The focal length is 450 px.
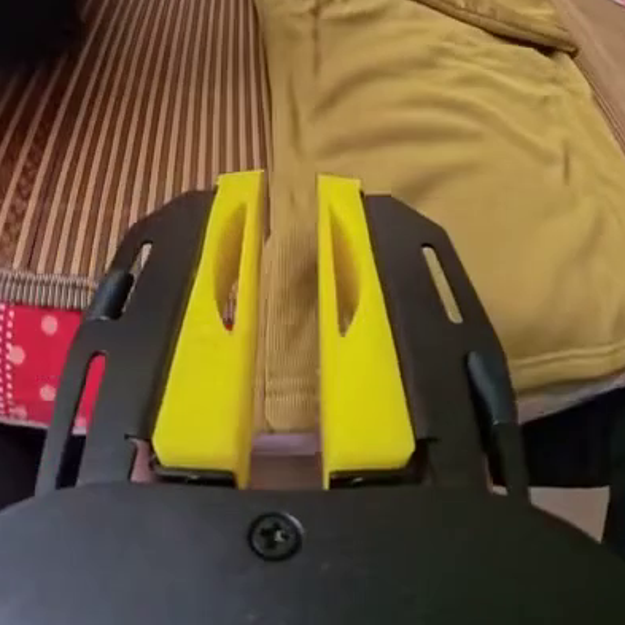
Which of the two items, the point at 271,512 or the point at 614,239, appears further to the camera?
the point at 614,239

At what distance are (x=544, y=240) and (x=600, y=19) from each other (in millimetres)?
864

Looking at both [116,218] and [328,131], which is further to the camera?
[328,131]

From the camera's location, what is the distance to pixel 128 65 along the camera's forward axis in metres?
0.261

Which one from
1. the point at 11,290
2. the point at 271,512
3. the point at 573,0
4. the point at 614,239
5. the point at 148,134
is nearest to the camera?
the point at 271,512

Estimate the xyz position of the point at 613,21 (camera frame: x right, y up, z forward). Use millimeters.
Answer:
(772, 659, 805)

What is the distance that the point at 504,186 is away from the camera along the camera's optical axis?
0.348m

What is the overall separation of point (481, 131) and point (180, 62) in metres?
0.266

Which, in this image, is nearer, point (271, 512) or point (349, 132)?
point (271, 512)

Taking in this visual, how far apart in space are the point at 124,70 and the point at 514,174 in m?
0.330

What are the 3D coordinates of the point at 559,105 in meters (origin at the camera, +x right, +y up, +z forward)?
(0.302, 0.229, 0.452)

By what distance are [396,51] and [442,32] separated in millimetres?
102

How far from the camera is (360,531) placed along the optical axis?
0.058m

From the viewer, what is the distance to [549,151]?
1.295 ft

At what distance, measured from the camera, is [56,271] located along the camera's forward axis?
0.200 m

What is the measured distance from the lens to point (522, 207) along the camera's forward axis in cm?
34.6

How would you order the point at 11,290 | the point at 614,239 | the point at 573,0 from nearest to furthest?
the point at 11,290 → the point at 614,239 → the point at 573,0

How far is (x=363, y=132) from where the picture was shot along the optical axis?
0.313 meters

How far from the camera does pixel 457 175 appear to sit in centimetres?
32.9

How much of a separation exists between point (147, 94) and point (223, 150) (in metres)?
0.067

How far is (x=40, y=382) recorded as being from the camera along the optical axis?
199mm

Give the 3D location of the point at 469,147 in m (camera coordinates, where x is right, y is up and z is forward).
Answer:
(0.136, 0.134, 0.351)

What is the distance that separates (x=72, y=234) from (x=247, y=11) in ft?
0.866
